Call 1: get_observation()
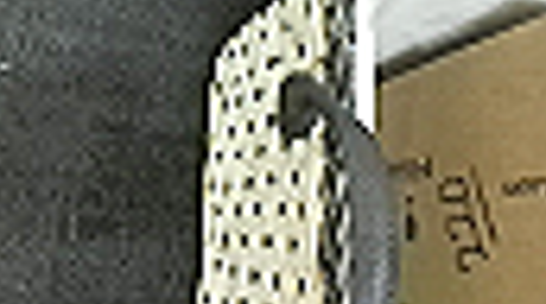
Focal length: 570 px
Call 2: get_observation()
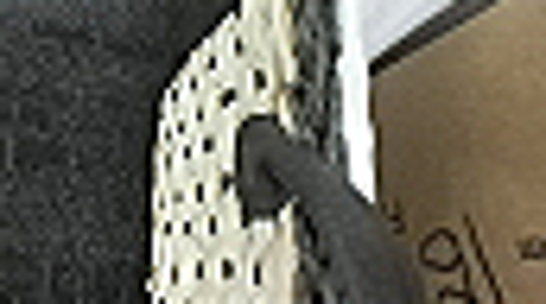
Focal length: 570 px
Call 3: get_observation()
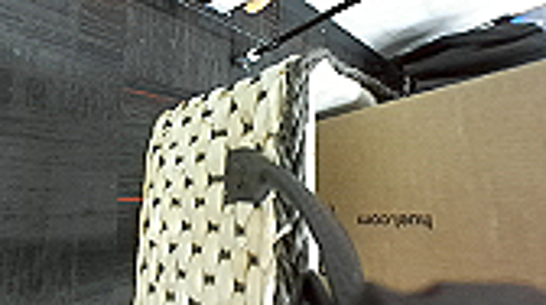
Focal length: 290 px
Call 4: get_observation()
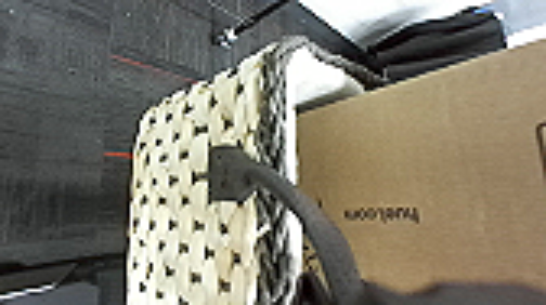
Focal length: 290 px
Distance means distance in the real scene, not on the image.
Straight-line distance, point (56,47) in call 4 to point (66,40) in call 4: 2.6cm.
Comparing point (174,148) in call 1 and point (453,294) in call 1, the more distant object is point (174,148) in call 1.
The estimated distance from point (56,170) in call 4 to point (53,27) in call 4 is 29.9cm.
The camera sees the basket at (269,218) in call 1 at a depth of 28.2cm.
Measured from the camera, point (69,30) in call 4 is 62.5cm away.
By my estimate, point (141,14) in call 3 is 76.7cm from the camera.
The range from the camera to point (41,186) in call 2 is 28.0cm.
